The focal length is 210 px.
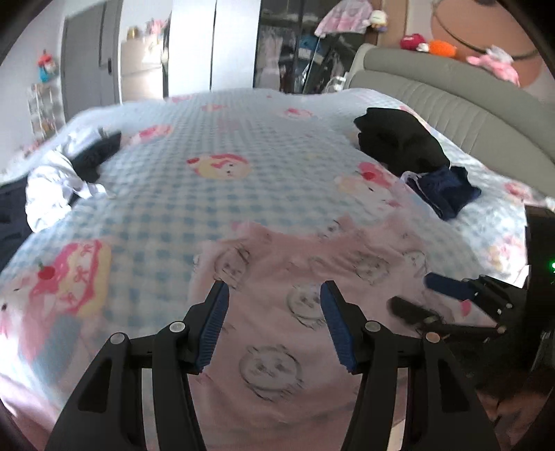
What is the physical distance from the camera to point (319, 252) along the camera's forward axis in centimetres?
19.9

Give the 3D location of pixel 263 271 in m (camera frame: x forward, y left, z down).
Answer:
(0.173, 0.007, 0.034)

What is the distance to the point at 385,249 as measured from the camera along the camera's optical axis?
206mm

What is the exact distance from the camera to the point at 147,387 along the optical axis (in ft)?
0.35

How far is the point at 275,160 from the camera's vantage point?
0.41 meters

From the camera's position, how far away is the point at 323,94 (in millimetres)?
1010

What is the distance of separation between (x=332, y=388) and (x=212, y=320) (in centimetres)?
10.9

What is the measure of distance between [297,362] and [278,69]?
2.17 m

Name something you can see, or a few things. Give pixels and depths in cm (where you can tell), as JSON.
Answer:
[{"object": "blue-checked cover", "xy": [215, 138], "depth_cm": 49.5}, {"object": "pink garment", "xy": [295, 277], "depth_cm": 17.9}, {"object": "grey headboard", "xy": [451, 93]}, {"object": "navy garment", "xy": [443, 191], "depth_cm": 36.0}]

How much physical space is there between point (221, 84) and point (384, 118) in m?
1.64

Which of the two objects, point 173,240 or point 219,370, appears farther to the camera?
point 173,240

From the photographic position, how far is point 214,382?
115 mm

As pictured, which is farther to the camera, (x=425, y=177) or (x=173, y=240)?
(x=425, y=177)

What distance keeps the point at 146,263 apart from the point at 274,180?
0.24 metres

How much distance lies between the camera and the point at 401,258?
0.678 ft

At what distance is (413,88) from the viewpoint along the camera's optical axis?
2.381 feet

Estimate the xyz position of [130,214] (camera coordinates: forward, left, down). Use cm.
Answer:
(24.2, 19.1, -2.0)

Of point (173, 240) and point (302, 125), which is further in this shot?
point (302, 125)
